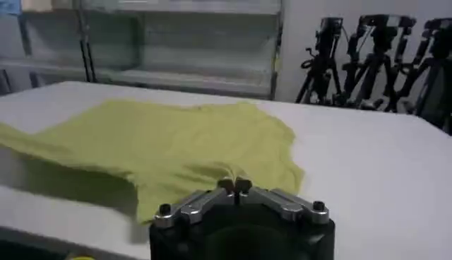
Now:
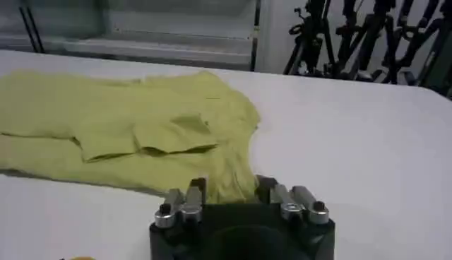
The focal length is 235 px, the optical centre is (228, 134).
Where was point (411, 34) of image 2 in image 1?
[407, 70]
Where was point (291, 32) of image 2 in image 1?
[302, 66]
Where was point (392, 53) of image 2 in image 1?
[391, 85]
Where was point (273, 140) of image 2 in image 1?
[307, 150]
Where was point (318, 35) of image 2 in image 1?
[327, 70]
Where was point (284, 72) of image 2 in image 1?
[297, 99]
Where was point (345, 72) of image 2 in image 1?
[351, 100]
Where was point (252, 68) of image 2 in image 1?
[271, 97]
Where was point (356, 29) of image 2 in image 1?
[359, 65]
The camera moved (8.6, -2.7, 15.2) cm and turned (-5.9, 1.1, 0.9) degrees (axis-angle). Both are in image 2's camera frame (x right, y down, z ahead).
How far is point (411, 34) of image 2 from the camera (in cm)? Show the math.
In image 1: (407, 70)
Lens distortion: small
With the camera's turn undone = (407, 70) rotated by (5.9, -1.1, -0.9) degrees = (405, 41)
Shift in y = 41 - 34 = 7 px, too small to triangulate
Depth ~ 110.0 cm
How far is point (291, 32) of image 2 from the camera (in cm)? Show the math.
In image 1: (302, 66)
Lens distortion: small
With the camera's turn undone = (302, 66) rotated by (5.9, -1.1, -0.9) degrees = (298, 38)
Shift in x = 298 - 291 = 7 px, too small to triangulate
Depth ~ 119.5 cm
